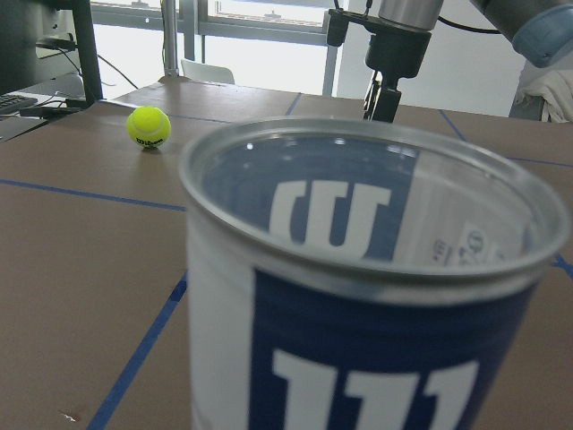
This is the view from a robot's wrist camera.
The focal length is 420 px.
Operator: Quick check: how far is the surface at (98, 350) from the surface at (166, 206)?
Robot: 23.9 centimeters
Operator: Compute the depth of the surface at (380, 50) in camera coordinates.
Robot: 53.0 centimeters
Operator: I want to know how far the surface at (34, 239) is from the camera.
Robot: 42.7 centimeters
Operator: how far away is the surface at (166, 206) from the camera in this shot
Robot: 51.9 centimeters
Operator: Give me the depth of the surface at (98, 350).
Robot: 30.9 centimeters
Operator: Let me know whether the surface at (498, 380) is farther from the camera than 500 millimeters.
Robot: no
